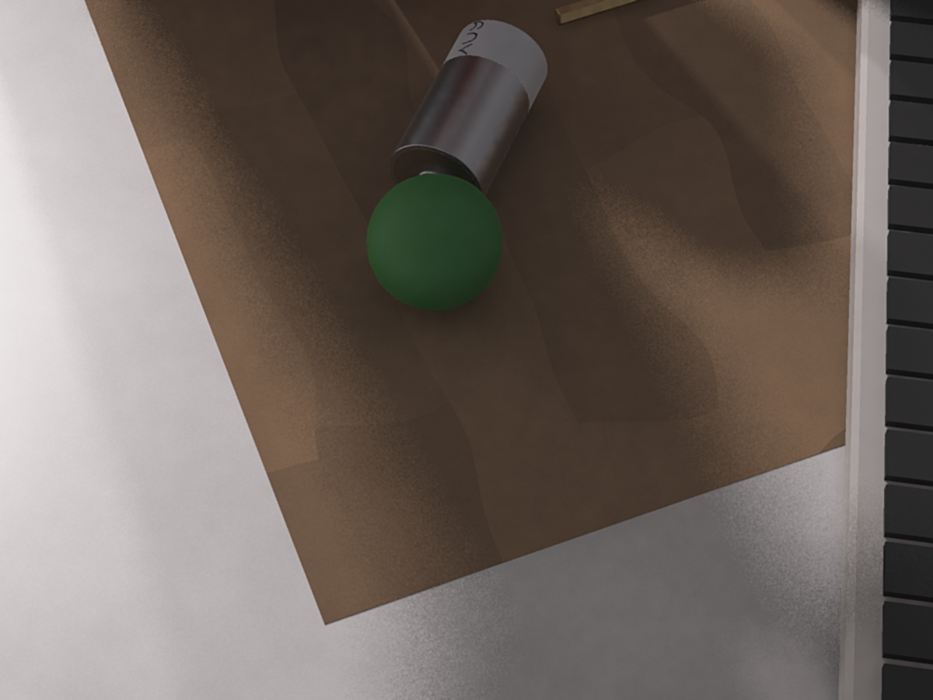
(1) depth from camera for the battery at pixel (473, 106)
Use inches.
Solution: 23.0
(2) Depth of the point at (113, 85) minus depth of the point at (148, 516)? Use inches.
Solution: 3.9
(3) how far away is the point at (929, 336) from the camera in this shot
Use inches.
Solution: 21.7
(4) Range to the ball at pixel (435, 242)? Use inches.
Solution: 21.4
(5) What distance is the point at (892, 41) from the camera at? Use inches.
Solution: 24.6
